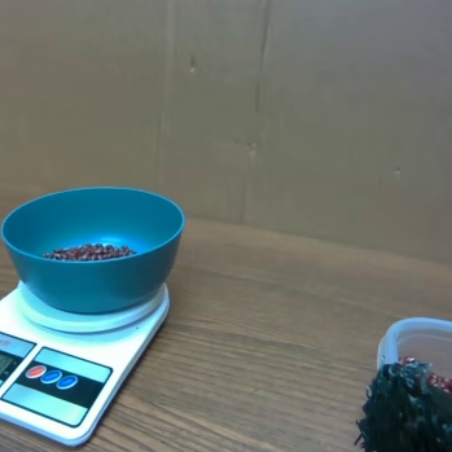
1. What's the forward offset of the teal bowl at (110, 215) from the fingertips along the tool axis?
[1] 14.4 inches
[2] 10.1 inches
1
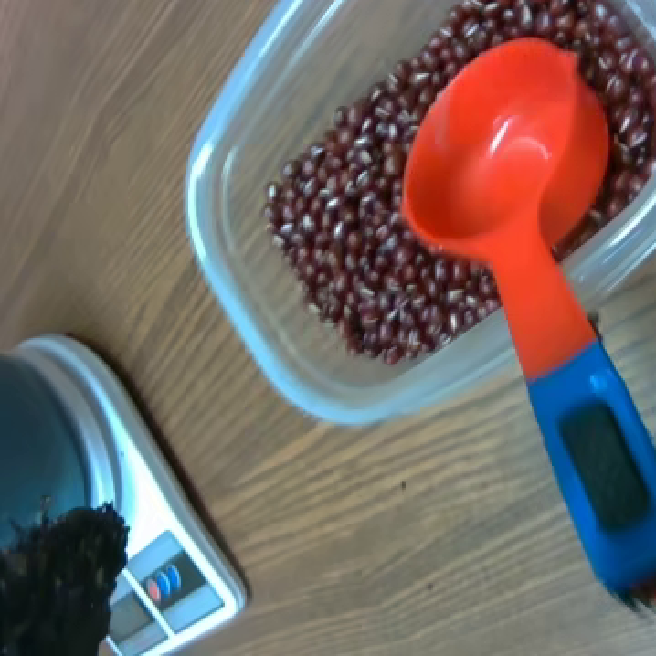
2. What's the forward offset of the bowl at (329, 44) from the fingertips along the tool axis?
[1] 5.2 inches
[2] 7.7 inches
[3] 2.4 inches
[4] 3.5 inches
1
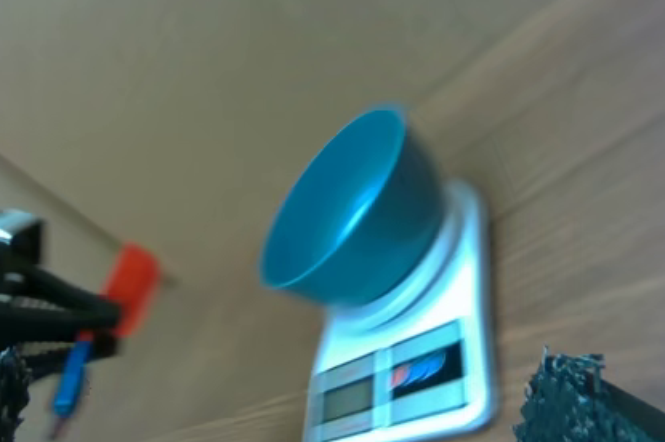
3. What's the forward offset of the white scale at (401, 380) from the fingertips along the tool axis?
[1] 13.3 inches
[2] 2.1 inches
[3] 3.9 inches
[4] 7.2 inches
4
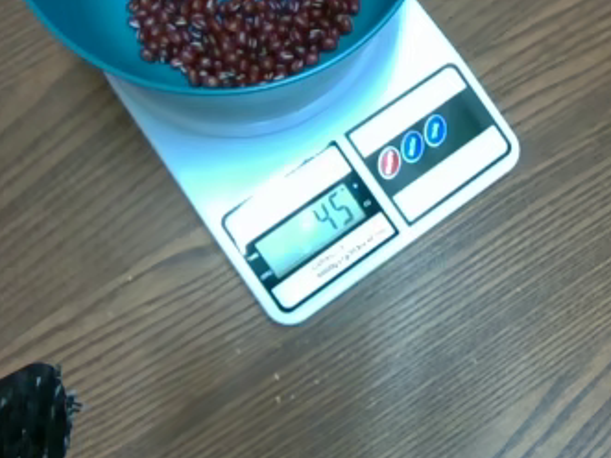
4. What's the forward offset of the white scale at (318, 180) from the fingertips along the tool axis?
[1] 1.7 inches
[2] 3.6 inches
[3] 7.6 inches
3
